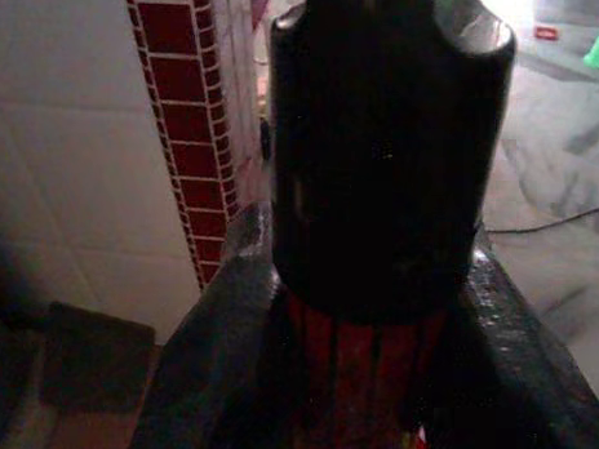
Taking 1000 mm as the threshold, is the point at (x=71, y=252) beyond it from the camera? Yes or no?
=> No.
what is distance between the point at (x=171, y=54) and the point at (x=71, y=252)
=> Around 385 mm.
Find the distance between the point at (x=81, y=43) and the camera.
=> Around 452 mm.
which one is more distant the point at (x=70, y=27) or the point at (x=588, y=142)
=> The point at (x=588, y=142).
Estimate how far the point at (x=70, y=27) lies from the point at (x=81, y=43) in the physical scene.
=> Around 15 mm.
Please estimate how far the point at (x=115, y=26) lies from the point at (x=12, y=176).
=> Around 270 mm.
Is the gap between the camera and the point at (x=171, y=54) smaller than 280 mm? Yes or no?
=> No.
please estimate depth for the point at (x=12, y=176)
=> Around 607 mm.
